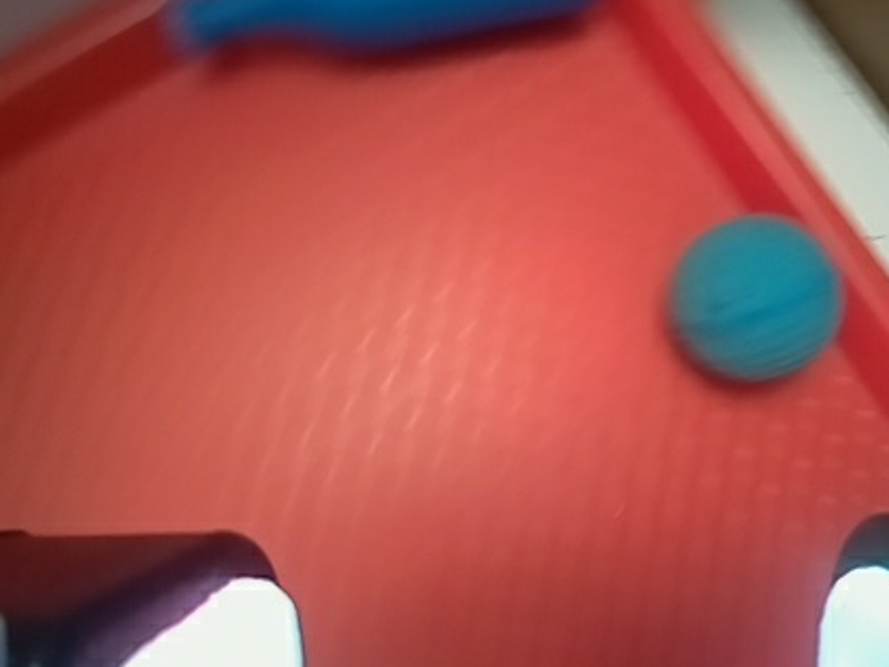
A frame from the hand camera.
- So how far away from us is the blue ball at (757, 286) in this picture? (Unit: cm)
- about 16.3 centimetres
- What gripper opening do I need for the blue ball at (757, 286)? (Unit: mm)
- about 41 millimetres
